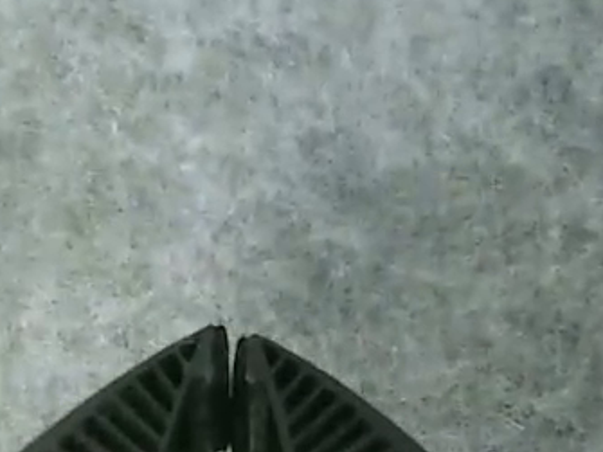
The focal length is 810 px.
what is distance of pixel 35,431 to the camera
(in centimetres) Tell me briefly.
15.6 cm or so.

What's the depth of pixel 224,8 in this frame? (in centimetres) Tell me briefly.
Somewhere near 15.7 cm.

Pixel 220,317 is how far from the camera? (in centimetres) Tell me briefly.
15.7 cm from the camera.

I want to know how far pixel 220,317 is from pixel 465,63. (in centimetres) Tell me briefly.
Best guess: 6.9 cm.

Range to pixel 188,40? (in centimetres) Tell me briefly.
I'd say 15.7 cm.

